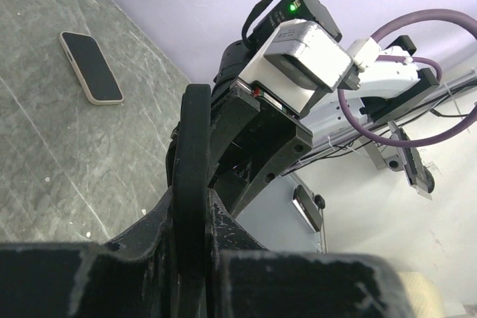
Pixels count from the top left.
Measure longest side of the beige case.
155 millimeters
